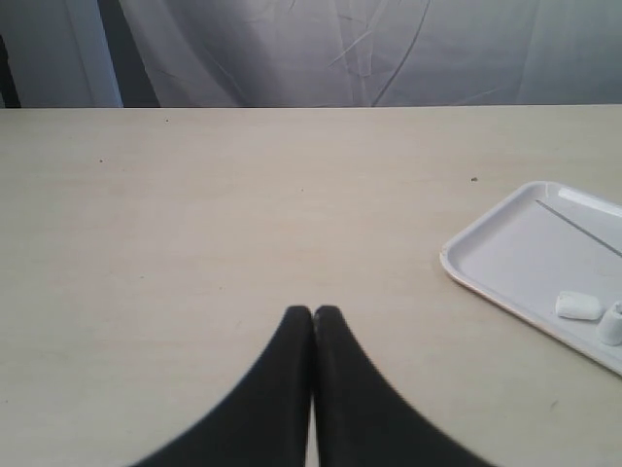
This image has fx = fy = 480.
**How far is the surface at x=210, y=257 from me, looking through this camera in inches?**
15.6

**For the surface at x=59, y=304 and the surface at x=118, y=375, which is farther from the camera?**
surface at x=59, y=304

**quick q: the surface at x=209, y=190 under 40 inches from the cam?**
yes

